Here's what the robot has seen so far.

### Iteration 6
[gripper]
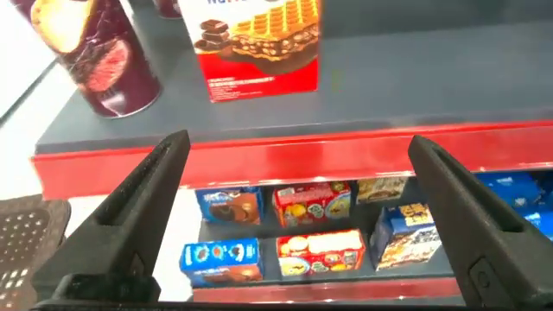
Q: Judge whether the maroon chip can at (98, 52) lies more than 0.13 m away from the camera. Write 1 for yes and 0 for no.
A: 1

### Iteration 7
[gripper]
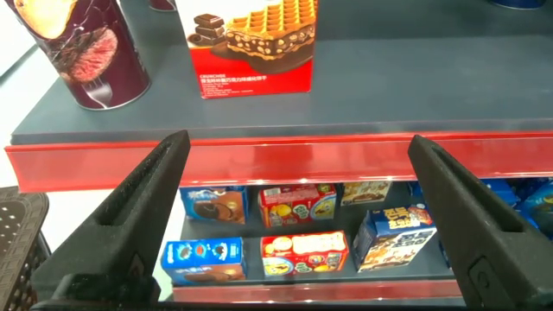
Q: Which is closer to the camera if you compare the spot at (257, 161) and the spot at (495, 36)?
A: The spot at (257, 161).
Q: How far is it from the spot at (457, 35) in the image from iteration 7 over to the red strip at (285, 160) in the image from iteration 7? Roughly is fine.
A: 0.25 m.
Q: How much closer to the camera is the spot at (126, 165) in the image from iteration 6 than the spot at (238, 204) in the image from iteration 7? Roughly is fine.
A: 0.32 m.
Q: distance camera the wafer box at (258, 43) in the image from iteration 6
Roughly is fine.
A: 0.22 m.
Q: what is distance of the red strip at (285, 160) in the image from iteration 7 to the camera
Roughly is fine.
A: 0.23 m.
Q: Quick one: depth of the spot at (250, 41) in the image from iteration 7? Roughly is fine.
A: 0.21 m.
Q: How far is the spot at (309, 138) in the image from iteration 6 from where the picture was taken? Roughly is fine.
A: 0.23 m.
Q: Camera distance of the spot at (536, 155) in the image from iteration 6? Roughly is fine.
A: 0.22 m.
